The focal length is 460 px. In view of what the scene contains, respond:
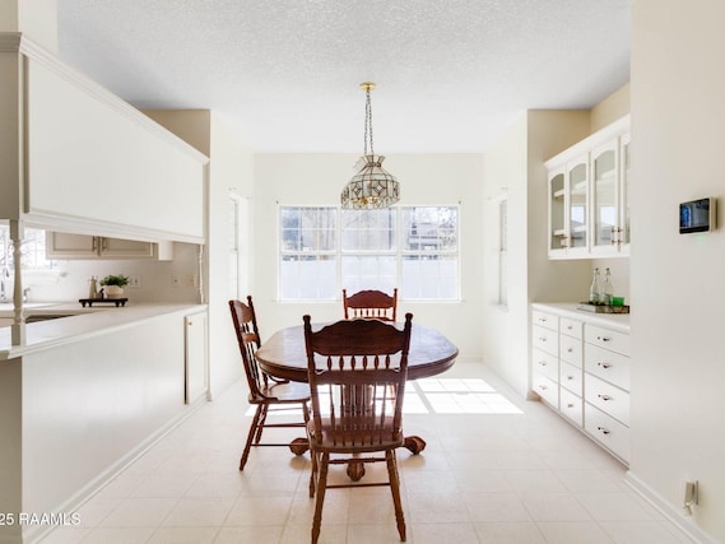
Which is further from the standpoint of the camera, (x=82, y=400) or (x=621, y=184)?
(x=621, y=184)

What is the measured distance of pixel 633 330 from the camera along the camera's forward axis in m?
2.52

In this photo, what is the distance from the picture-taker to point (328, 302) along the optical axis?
19.2ft

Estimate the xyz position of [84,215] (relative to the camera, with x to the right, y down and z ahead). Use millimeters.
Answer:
(-1483, -300, 2498)

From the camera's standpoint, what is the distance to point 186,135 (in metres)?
4.31

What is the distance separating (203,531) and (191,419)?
5.63 feet

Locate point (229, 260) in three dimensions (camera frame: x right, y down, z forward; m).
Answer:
(-1.44, -0.12, 5.04)

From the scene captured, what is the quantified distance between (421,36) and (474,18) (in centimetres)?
37

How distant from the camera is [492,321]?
17.8ft

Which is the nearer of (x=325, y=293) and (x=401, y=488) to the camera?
(x=401, y=488)

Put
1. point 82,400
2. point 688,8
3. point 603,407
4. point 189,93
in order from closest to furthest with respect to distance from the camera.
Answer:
point 688,8, point 82,400, point 603,407, point 189,93

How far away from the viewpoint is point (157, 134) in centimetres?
337

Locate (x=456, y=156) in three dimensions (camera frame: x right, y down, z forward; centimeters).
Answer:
(120, -148, 583)

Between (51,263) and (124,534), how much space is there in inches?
124

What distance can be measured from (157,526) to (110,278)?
2351 millimetres

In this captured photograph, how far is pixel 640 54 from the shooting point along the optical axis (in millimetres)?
2439

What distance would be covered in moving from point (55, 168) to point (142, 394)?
1.57 meters

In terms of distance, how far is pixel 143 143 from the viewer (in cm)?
320

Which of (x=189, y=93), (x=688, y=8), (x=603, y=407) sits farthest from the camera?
(x=189, y=93)

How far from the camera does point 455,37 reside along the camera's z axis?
2.94 metres

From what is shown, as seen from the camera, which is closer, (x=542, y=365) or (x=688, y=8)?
(x=688, y=8)

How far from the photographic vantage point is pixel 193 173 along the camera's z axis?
4.05 m

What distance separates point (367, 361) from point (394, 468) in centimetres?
51
